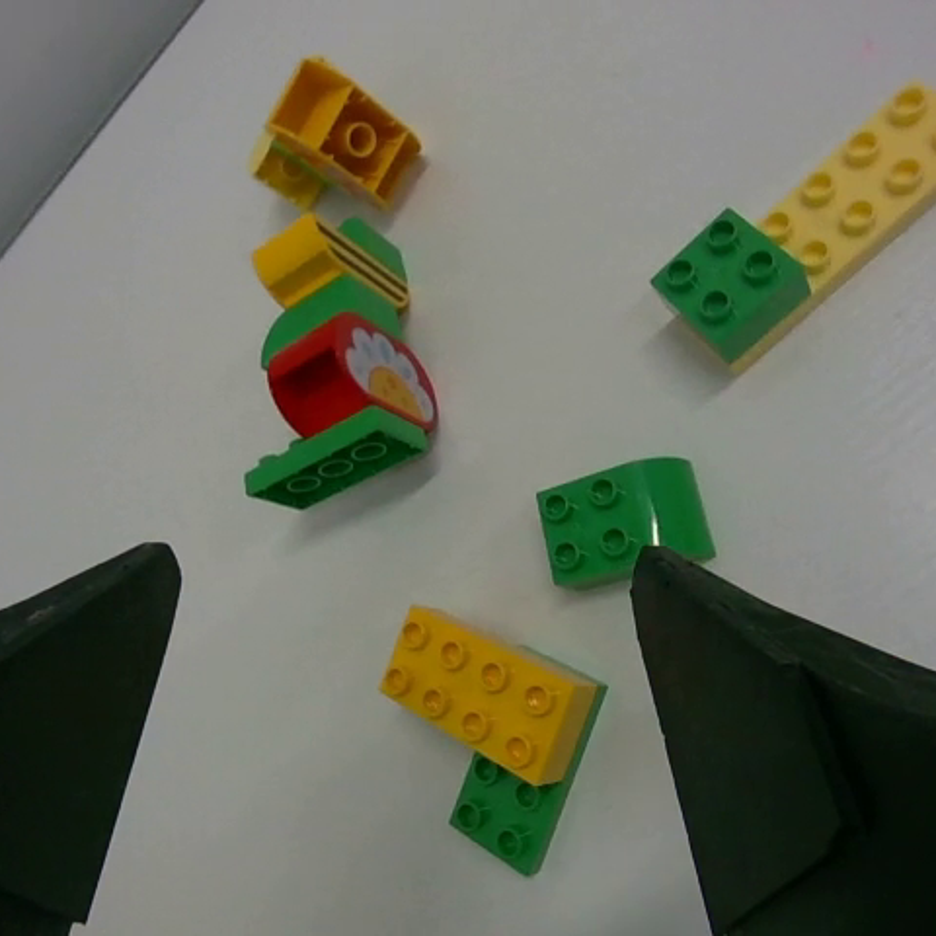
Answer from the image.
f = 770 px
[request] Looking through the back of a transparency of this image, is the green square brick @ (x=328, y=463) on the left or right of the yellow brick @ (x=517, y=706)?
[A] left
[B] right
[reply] B
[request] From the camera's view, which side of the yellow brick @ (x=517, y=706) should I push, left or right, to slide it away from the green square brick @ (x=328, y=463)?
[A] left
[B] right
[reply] A
